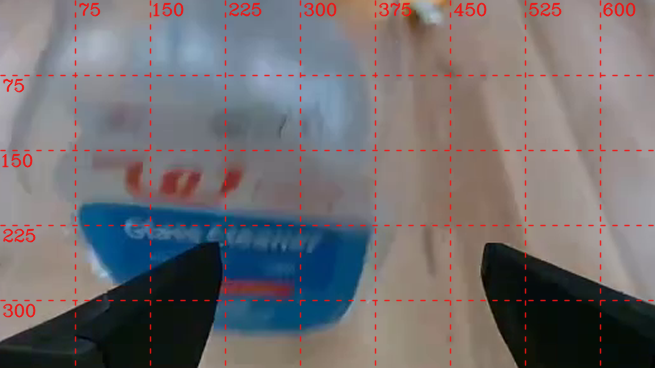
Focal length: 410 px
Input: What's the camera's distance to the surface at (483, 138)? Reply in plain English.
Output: The camera is 25.6 cm from the surface at (483, 138).
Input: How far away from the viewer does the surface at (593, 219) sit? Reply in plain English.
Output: 22.4 cm from the camera.
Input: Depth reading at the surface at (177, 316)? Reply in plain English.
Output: Maybe 7.8 cm.
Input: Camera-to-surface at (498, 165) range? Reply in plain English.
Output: Around 24.4 cm.
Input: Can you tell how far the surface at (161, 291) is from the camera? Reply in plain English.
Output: Approximately 7.3 cm.
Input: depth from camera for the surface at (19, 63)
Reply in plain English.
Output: It's about 28.3 cm away.
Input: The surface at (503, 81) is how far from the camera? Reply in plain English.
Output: Somewhere near 28.6 cm.
